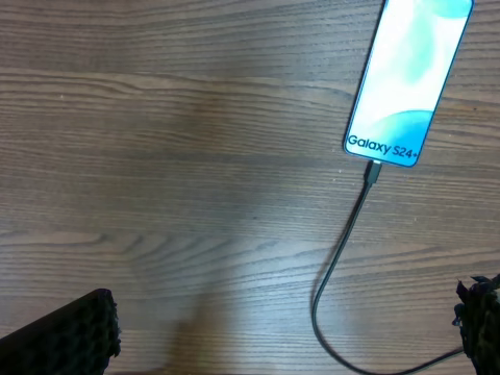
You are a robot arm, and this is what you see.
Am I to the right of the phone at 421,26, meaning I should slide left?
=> no
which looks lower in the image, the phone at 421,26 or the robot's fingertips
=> the robot's fingertips
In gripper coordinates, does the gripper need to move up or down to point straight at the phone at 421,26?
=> up
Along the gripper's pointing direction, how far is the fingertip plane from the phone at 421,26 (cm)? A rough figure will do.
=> 26 centimeters
